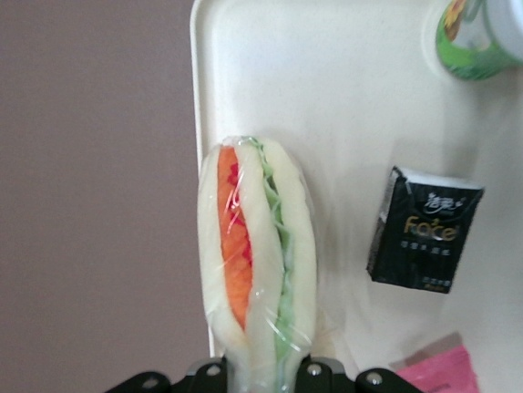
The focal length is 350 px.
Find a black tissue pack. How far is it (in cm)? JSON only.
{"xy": [423, 230], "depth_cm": 21.0}
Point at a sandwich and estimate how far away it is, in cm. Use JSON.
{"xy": [259, 264], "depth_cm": 13.1}
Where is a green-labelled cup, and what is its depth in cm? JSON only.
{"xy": [496, 35], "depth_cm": 14.6}
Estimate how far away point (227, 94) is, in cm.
22.0
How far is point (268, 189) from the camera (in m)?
0.149
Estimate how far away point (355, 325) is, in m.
0.259
